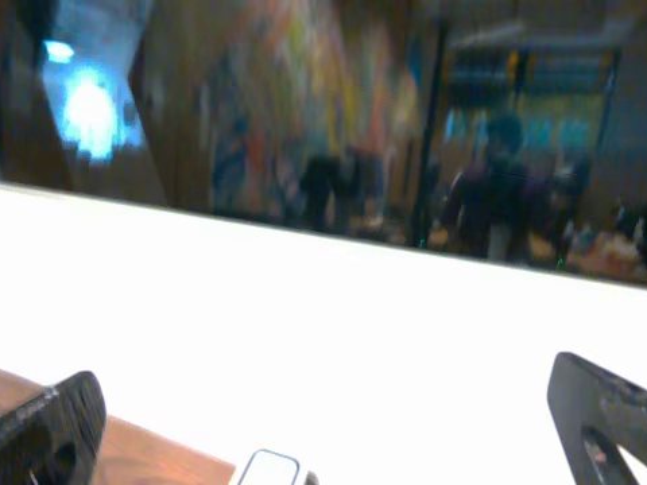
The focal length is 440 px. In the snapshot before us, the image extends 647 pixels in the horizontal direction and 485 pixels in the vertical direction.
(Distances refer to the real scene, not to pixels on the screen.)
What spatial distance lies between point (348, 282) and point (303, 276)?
6.5 centimetres

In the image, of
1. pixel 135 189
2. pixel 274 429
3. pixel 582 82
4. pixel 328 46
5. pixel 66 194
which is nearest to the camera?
pixel 582 82

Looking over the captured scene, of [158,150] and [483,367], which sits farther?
[158,150]

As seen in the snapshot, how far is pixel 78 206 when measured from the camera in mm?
763

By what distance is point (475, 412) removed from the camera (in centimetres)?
54.6

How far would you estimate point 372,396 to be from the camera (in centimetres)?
59.4

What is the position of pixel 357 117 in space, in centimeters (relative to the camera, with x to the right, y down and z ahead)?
(4.5, -16.5, 58.0)

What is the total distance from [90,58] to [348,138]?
1.576 ft

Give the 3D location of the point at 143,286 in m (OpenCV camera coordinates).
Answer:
(-0.301, 0.073, 0.725)

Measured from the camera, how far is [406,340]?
22.44 inches

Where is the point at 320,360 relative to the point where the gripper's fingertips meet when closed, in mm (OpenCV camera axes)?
(-3, 132, 523)

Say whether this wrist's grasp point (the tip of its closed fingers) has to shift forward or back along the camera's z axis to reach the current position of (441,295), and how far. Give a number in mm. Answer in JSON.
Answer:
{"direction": "forward", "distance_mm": 453}

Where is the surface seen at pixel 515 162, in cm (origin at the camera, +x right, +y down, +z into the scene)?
(22.8, -9.5, 52.3)

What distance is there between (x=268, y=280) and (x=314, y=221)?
109 millimetres

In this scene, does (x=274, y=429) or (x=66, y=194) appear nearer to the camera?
(x=274, y=429)

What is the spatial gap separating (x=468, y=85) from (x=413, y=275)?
0.792 ft

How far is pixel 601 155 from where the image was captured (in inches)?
19.36

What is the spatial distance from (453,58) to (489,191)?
0.168 metres

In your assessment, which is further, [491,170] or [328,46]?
[328,46]

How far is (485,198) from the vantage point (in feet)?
1.771

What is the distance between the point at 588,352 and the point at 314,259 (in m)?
0.344

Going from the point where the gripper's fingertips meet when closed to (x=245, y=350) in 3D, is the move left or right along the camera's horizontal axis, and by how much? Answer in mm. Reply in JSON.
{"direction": "left", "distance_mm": 115}

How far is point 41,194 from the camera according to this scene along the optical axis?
2.606ft

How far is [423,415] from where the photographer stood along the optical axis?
0.570 meters

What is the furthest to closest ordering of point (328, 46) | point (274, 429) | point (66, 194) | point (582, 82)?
point (66, 194) → point (274, 429) → point (328, 46) → point (582, 82)

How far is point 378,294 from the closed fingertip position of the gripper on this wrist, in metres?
0.490

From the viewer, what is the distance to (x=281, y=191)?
632mm
